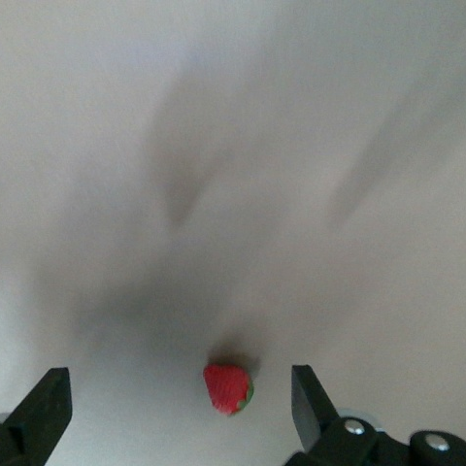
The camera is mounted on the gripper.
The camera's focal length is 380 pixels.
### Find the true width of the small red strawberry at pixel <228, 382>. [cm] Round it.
Roughly 3 centimetres.

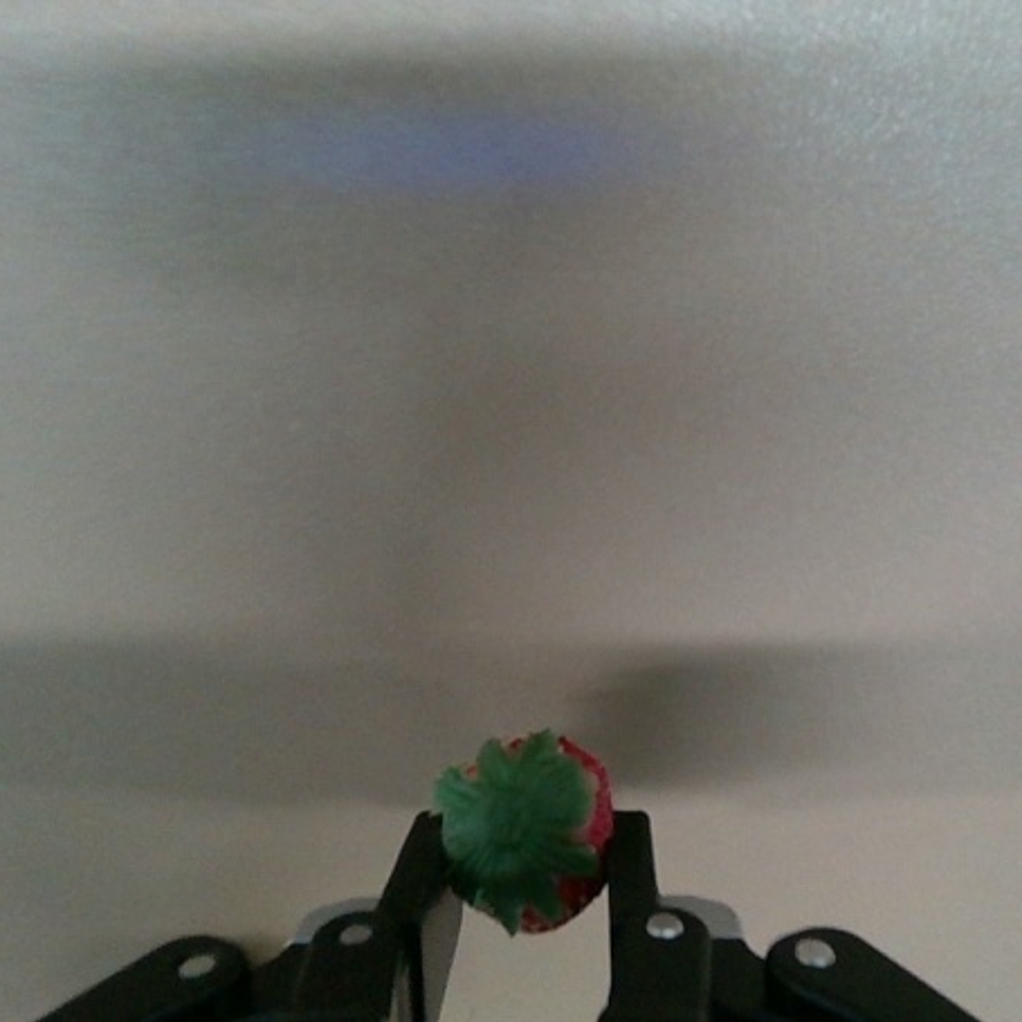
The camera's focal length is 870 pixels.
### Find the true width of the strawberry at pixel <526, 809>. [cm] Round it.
Roughly 3 centimetres.

